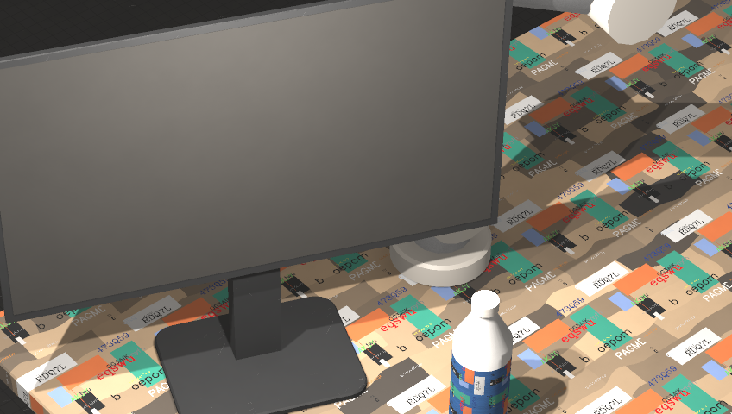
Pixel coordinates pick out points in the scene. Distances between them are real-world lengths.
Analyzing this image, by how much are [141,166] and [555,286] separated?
60.2 centimetres

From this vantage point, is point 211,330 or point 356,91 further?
point 211,330

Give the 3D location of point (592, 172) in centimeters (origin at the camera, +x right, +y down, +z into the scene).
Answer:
(29.1, -4.4, 279.0)

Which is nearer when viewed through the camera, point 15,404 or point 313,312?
point 313,312

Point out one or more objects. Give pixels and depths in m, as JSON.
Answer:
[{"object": "bottle", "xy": [481, 360], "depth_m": 2.347}]

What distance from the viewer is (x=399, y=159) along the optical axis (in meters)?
2.377

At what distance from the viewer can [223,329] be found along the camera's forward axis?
2.551 metres

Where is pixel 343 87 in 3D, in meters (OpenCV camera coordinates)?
(-0.023, -0.126, 2.287)

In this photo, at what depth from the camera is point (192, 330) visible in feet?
8.364

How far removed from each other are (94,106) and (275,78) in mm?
191

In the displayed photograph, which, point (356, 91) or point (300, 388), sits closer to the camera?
point (356, 91)

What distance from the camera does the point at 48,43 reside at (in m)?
4.089

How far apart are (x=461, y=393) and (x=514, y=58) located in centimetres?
71.5

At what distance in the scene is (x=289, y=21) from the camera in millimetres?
2209

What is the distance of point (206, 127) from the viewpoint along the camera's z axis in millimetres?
2264

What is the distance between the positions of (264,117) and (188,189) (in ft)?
0.379

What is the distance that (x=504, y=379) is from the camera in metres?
2.382

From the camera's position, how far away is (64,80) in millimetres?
2169
